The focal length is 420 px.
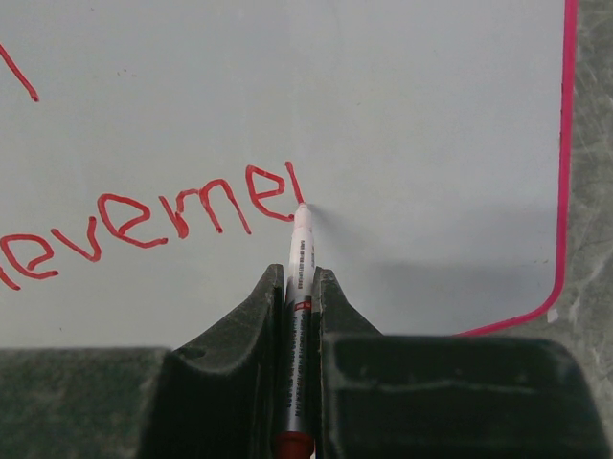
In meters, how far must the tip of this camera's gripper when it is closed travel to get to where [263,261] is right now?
0.074

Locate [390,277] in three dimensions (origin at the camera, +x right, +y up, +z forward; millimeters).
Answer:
(47, -27, 233)

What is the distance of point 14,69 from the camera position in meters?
0.171

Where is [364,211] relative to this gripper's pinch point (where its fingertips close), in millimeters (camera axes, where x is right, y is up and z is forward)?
(30, 27, 65)

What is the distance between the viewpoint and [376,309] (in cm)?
24.1

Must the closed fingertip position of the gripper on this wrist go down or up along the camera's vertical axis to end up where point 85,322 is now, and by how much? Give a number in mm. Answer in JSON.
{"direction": "down", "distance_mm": 31}

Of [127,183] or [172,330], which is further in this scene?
[172,330]

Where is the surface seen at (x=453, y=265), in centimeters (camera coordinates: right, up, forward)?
(8.4, -2.1, 23.5)

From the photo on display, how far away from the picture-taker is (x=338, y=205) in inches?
8.32

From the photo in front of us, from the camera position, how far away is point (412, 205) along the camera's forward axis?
0.216 meters

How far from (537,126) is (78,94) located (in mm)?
216

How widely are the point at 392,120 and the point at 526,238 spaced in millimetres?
109

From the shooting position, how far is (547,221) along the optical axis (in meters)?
0.229

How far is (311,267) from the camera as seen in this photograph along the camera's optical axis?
0.151m

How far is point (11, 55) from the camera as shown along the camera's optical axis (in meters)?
0.169

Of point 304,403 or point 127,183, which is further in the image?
point 127,183

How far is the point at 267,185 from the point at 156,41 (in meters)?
0.077

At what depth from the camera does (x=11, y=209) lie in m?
0.194

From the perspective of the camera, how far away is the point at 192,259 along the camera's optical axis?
0.215 m

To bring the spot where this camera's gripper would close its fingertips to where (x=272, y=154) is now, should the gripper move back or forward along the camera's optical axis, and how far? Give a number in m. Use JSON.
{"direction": "forward", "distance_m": 0.048}

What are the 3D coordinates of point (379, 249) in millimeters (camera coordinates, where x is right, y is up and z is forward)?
(40, -11, 225)

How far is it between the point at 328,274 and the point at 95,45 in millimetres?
133

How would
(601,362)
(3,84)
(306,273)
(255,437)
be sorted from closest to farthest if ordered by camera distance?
(255,437) → (306,273) → (3,84) → (601,362)

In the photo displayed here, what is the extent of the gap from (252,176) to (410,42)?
94 millimetres

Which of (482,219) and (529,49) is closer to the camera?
(529,49)

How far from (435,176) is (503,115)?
0.044 m

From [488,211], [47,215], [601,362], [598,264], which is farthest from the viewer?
[598,264]
